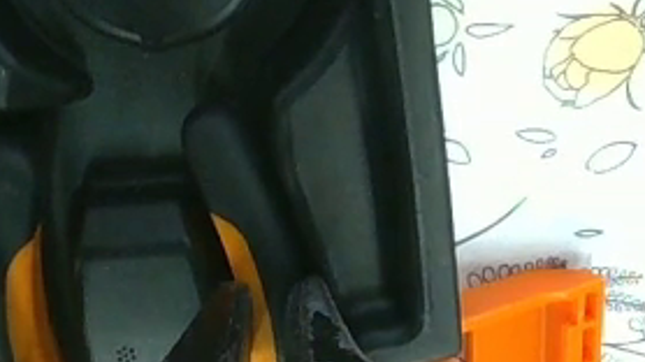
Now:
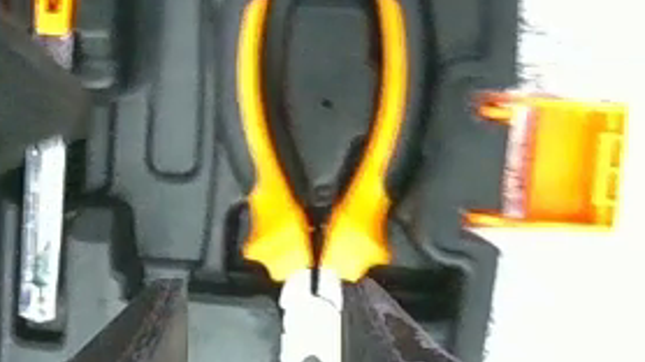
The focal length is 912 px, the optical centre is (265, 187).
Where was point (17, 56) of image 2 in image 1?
moved
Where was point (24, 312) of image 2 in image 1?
out of view
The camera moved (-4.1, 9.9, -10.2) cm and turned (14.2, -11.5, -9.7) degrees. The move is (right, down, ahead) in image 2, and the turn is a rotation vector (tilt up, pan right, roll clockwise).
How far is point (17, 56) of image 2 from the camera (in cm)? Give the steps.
In image 1: it moved, so can't triangulate
Depth by eye ≈ 18.9 cm
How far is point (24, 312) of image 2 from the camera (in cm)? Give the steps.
In image 1: out of view, so can't triangulate
Depth by eye ≈ 26.2 cm
